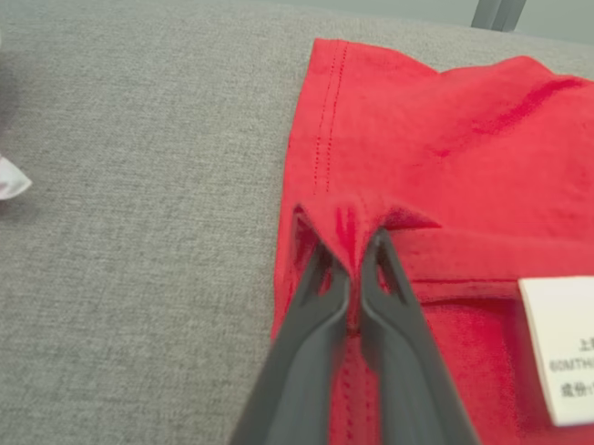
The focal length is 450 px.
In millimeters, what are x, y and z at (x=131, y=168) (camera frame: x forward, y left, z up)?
(179, 64, 21)

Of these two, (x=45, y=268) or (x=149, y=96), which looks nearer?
(x=45, y=268)

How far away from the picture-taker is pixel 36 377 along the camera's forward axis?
126mm

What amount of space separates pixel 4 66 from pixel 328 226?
0.21 m

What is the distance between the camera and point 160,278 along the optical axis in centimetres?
14.7

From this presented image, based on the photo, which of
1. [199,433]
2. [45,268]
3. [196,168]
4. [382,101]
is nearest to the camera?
[199,433]

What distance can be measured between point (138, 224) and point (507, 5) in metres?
0.63

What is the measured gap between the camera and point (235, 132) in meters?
0.20

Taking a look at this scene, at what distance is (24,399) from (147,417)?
1.31 inches

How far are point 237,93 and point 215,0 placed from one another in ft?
0.44

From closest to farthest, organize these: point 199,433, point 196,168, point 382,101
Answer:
1. point 199,433
2. point 196,168
3. point 382,101

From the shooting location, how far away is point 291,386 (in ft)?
0.21

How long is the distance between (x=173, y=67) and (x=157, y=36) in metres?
0.04

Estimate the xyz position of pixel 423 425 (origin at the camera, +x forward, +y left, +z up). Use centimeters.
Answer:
(6.1, -1.8, -2.9)

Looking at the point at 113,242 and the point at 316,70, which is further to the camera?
the point at 316,70

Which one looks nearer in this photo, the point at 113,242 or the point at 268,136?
the point at 113,242

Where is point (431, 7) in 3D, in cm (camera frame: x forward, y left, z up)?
(59.3, -18.6, 30.0)

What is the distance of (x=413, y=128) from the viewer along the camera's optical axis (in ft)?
0.63

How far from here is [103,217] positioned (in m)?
0.16

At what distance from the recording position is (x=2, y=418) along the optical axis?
12.0cm

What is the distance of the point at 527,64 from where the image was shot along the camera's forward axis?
0.21 m

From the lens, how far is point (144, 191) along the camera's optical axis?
6.74 inches

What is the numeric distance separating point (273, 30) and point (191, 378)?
218 mm
